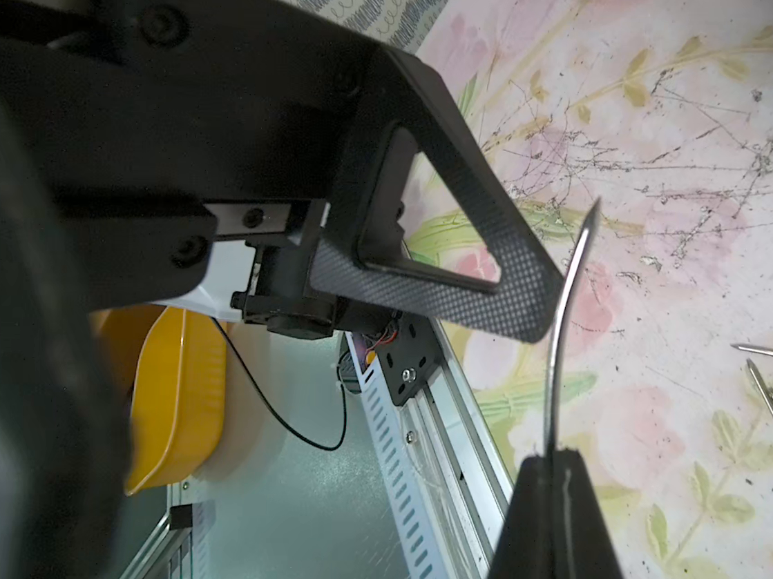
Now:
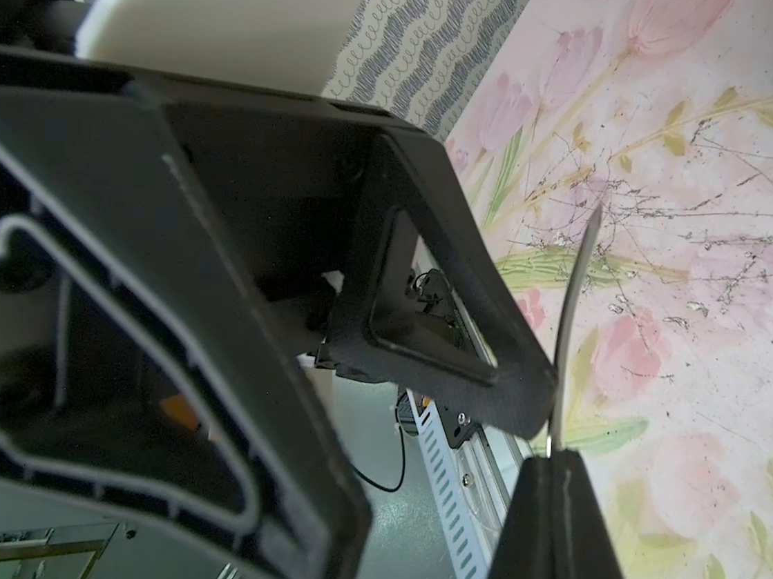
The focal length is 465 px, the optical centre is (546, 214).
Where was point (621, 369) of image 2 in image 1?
[571, 324]
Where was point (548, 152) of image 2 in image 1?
[503, 101]
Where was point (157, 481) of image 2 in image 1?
moved
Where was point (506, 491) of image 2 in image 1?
[452, 449]
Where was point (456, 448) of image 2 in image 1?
[401, 405]
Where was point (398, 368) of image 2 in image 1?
moved
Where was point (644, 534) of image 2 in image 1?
hidden
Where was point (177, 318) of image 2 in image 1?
moved
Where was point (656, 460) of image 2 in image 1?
[604, 414]
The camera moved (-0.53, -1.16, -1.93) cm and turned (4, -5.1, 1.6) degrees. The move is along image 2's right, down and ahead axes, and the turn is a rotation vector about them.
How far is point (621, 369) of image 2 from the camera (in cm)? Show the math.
Same point in image 1: (571, 324)
Lens distortion: small, but non-square pixels can throw off triangulation
Estimated depth ≈ 37.1 cm
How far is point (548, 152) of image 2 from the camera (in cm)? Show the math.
Same point in image 1: (503, 101)
Lens distortion: small, but non-square pixels can throw off triangulation
Estimated depth ≈ 51.3 cm
